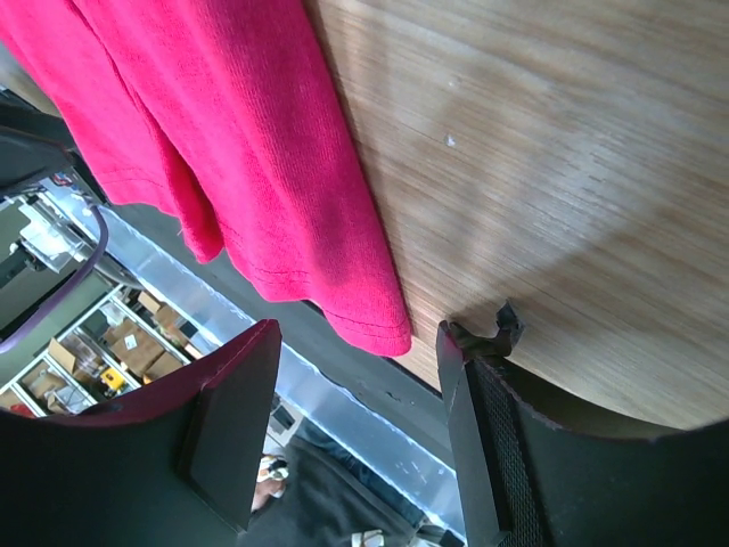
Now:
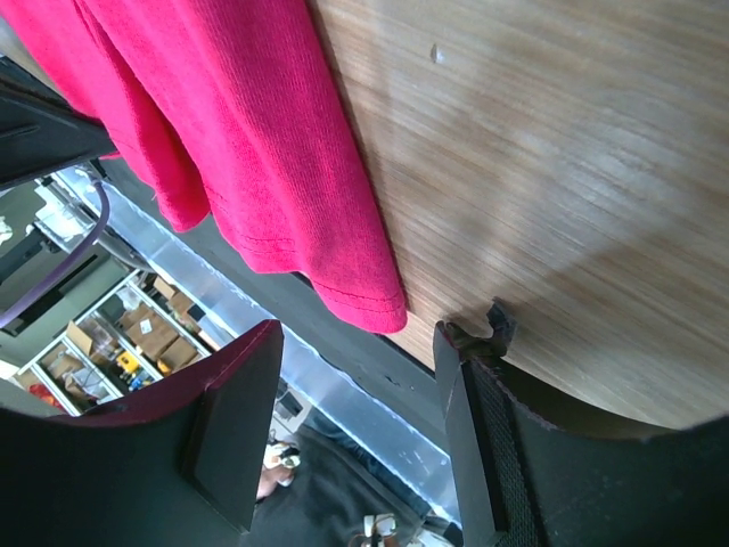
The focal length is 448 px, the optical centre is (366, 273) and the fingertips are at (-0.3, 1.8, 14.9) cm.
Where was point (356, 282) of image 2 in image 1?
[367, 312]
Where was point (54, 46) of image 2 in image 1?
[75, 94]
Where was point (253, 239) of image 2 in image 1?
[267, 272]
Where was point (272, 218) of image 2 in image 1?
[286, 253]
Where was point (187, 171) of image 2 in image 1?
[205, 208]
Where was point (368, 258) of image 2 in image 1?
[379, 291]
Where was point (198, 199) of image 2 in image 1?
[215, 234]
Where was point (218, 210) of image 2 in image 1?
[231, 243]
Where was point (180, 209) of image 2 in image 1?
[203, 242]
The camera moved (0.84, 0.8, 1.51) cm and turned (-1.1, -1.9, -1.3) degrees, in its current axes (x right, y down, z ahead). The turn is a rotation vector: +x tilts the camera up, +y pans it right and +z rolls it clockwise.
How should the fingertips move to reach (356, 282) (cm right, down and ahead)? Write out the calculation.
Same point in image 1: (367, 312)
Lens distortion: small
With the camera's turn undone = (367, 312) rotated by (1.1, 1.9, 1.3) degrees = (381, 304)
Disparity in x = 381 − 356 = 25 px
Pixels from centre = 381 − 366 = 15 px
Depth = (focal length × move right − pixels from centre × move ahead) ÷ disparity = (448 × 0.84 − 15 × 1.51) ÷ 25 = (376.32 − 22.65) ÷ 25 = 353.67 ÷ 25 = 14.1 cm
Right of the camera = (x − centre x) × depth ÷ focal length = (356 − 366) × 14.1 ÷ 448 = -0.3 cm
Down from the camera = (y − centre y) × depth ÷ focal length = (282 − 273) × 14.1 ÷ 448 = 0.3 cm
Offset = (right, down, depth) − fingertips = (-0.3, 0.3, 14.1) − (-0.3, 1.8, 14.9) = (0.0, -1.5, -0.8) cm
Would the fingertips close on that exact spot? maybe
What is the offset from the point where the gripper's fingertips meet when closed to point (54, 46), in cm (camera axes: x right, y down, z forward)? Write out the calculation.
Same point in image 1: (75, 94)
Lens distortion: small
With the camera's turn undone = (75, 94) rotated by (1.1, 1.9, 1.3) degrees = (98, 81)
Disparity in x = 98 − 54 = 44 px
Pixels from centre = 98 − 366 = -268 px
Depth = (focal length × move right − pixels from centre × move ahead) ÷ disparity = (448 × 0.84 − (-268) × 1.51) ÷ 44 = (376.32 − (-404.68)) ÷ 44 = 781 ÷ 44 = 17.8 cm
Right of the camera ≈ -12.6 cm
Down from the camera ≈ -9.1 cm
Offset = (right, down, depth) − fingertips = (-12.6, -9.1, 17.8) − (-0.3, 1.8, 14.9) = (-12.3, -10.9, 2.9) cm
Would the fingertips close on that exact spot? no
